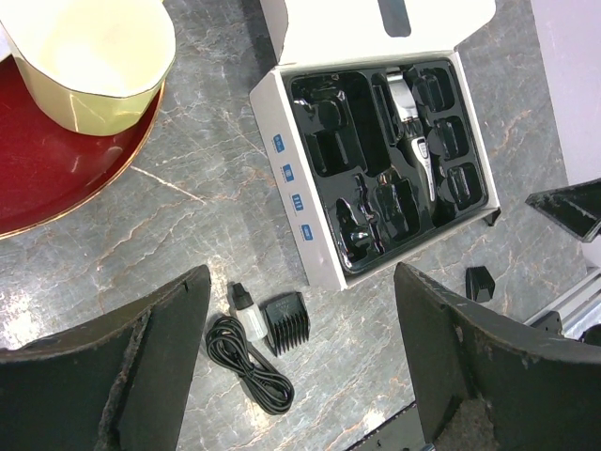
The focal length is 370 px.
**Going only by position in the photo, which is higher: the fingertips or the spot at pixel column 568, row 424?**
The fingertips

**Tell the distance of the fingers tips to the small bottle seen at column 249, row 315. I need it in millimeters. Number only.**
199

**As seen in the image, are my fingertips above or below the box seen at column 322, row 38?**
Below

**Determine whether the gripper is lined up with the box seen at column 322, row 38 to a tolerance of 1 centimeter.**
Nope

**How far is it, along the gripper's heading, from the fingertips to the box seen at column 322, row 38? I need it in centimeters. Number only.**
27.2

